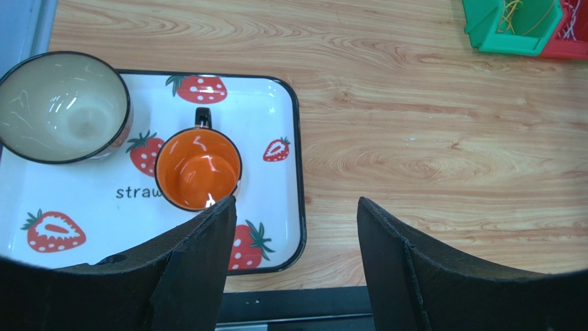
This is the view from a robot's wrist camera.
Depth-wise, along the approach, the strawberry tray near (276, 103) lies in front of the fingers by 27 cm.
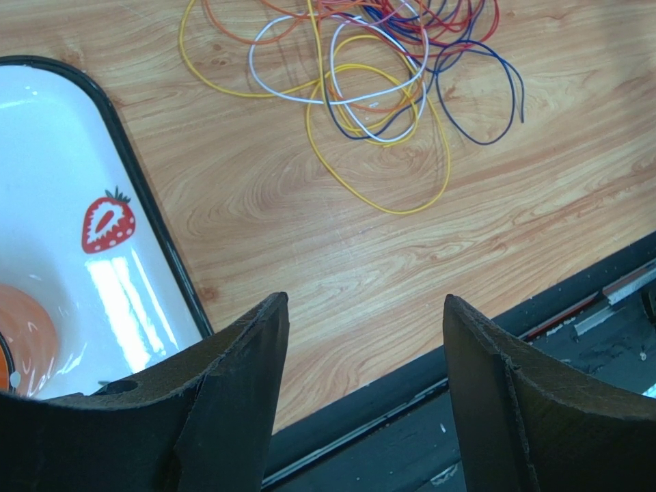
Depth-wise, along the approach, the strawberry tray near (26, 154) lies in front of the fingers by 14 cm.
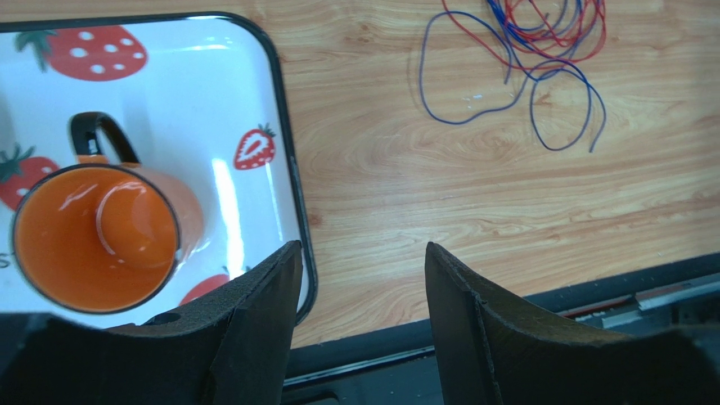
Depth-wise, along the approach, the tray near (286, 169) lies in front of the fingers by 14 cm.
